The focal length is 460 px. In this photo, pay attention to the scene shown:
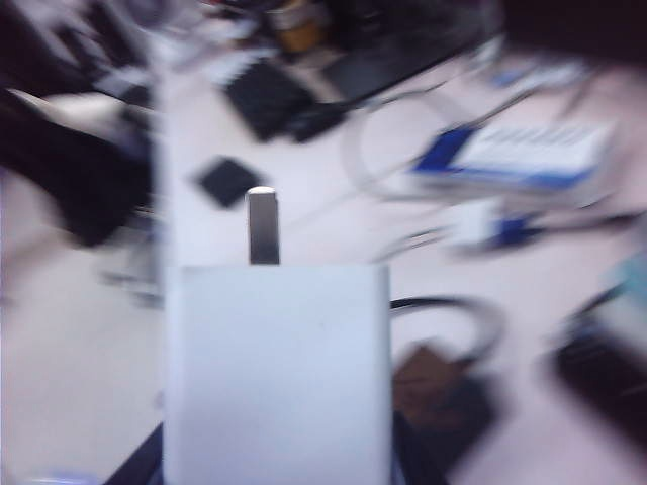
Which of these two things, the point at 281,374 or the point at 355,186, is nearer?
the point at 281,374

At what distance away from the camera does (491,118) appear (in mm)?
602

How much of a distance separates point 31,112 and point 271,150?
3.909 feet

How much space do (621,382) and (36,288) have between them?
2.976 m

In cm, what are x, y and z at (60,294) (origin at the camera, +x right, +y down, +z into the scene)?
(-142.2, 28.3, 244.3)

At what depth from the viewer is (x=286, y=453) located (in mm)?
85

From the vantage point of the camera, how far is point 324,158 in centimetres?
71.7

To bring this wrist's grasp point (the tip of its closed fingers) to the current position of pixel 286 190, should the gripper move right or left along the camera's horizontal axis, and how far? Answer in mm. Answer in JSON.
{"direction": "left", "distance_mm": 56}

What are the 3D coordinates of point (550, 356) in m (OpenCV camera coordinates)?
(0.164, 0.086, 0.344)

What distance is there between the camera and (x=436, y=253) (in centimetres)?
47.0

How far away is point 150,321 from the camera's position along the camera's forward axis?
1.918 metres

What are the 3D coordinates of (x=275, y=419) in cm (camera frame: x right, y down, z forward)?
(-1.0, 3.3, 8.5)

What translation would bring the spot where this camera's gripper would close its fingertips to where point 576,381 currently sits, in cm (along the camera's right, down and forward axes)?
(16.7, 5.2, 19.9)

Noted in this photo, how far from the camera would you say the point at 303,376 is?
8.5cm

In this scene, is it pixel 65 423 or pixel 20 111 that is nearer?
pixel 20 111

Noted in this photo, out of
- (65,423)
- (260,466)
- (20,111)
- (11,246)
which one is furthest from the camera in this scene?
(11,246)

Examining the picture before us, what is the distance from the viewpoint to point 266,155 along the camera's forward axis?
813mm

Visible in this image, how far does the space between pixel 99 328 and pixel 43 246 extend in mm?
1321

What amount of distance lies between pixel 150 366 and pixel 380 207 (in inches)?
57.29

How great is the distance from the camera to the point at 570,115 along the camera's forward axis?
0.539 meters

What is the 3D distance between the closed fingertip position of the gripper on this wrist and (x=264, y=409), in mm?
13

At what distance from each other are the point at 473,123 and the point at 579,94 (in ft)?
0.411

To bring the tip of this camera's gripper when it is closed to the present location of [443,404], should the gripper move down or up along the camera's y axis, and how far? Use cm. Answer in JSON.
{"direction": "down", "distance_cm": 7.6}

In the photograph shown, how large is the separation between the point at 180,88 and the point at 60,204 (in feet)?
2.384

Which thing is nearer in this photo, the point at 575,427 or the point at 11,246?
the point at 575,427

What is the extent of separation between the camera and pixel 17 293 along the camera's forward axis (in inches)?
105.50

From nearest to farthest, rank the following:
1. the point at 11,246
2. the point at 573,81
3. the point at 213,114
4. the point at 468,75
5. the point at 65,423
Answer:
the point at 573,81 → the point at 468,75 → the point at 213,114 → the point at 65,423 → the point at 11,246
